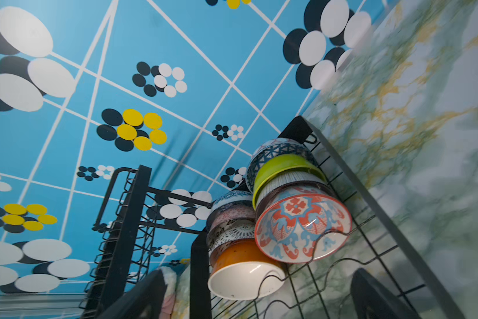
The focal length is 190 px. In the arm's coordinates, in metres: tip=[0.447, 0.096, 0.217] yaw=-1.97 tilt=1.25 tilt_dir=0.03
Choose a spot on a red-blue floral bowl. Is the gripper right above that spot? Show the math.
Red-blue floral bowl: at (300, 225)
Going straight down, the gripper lands at: (404, 294)
Error right in the image ≈ -0.096 m
Error up in the image ≈ 0.086 m
Image right, in the arm's axes = (cos(yaw), sin(yaw)) = (cos(-1.97), sin(-1.97)) = (-0.389, -0.921)
Image up, in the arm's axes = (-sin(yaw), cos(yaw)) = (0.921, -0.389)
Move = error right × image right + error up × image up = -0.096 × (-0.389, -0.921) + 0.086 × (0.921, -0.389) = (0.117, 0.055) m
Target = tip + move = (0.447, 0.096) + (0.117, 0.055) = (0.564, 0.151) m
Length of the move = √(0.117² + 0.055²) = 0.129 m
Lined up (within 0.02 m)? 0.129 ≥ 0.02, so no
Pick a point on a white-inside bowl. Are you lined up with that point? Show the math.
White-inside bowl: at (243, 284)
Going straight down, the gripper lands at: (404, 294)
Error right in the image ≈ -0.225 m
Error up in the image ≈ 0.019 m
Image right, in the arm's axes = (cos(yaw), sin(yaw)) = (cos(-1.97), sin(-1.97)) = (-0.389, -0.921)
Image up, in the arm's axes = (-sin(yaw), cos(yaw)) = (0.921, -0.389)
Move = error right × image right + error up × image up = -0.225 × (-0.389, -0.921) + 0.019 × (0.921, -0.389) = (0.105, 0.200) m
Target = tip + move = (0.447, 0.096) + (0.105, 0.200) = (0.552, 0.296) m
Length of the move = √(0.105² + 0.200²) = 0.226 m
Lined up (within 0.02 m)? 0.226 ≥ 0.02, so no
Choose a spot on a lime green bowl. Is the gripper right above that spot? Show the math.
Lime green bowl: at (279, 168)
Going straight down, the gripper lands at: (404, 294)
Error right in the image ≈ -0.063 m
Error up in the image ≈ 0.133 m
Image right, in the arm's axes = (cos(yaw), sin(yaw)) = (cos(-1.97), sin(-1.97)) = (-0.389, -0.921)
Image up, in the arm's axes = (-sin(yaw), cos(yaw)) = (0.921, -0.389)
Move = error right × image right + error up × image up = -0.063 × (-0.389, -0.921) + 0.133 × (0.921, -0.389) = (0.147, 0.006) m
Target = tip + move = (0.447, 0.096) + (0.147, 0.006) = (0.594, 0.102) m
Length of the move = √(0.147² + 0.006²) = 0.147 m
Lined up (within 0.02 m)? 0.147 ≥ 0.02, so no
